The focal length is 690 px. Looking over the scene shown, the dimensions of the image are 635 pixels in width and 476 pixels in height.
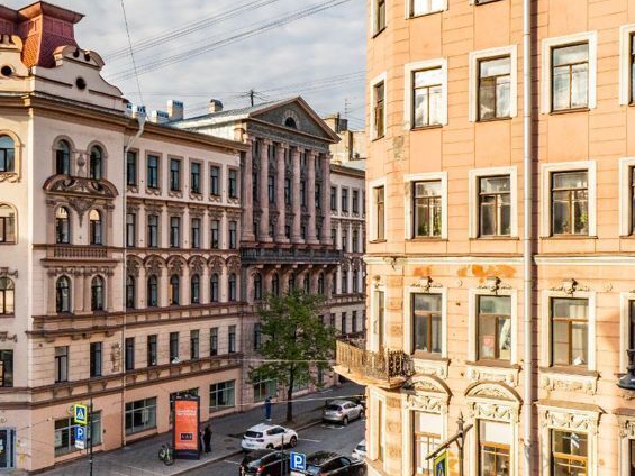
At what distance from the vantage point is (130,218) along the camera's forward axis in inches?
1425

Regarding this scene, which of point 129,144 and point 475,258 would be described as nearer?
point 475,258

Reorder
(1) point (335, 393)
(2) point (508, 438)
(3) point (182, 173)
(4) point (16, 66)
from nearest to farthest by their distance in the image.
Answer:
1. (2) point (508, 438)
2. (4) point (16, 66)
3. (3) point (182, 173)
4. (1) point (335, 393)

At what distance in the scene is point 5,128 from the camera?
3039 centimetres

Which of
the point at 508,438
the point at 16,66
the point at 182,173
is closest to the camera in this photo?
the point at 508,438

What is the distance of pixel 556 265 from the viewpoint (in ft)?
57.8

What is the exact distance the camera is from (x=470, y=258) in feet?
60.9

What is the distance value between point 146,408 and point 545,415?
25194mm

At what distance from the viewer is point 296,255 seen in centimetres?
4780

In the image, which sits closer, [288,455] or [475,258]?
[475,258]

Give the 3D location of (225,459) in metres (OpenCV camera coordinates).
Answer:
(-4.70, 11.08, 34.47)

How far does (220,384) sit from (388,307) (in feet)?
83.1

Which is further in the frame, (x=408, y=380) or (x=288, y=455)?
(x=288, y=455)

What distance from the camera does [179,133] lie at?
38.6 m

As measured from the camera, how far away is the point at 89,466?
99.3ft

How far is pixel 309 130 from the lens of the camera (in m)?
49.6

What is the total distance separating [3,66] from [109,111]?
5.46 m

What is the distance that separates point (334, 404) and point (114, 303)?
1564cm

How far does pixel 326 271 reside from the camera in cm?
5181

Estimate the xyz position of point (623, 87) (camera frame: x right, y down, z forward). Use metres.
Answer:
(7.15, -3.59, 16.87)

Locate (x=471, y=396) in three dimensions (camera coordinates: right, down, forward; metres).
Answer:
(3.93, 4.11, 18.39)

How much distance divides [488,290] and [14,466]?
23.7 m

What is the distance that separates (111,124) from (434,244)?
2122 centimetres
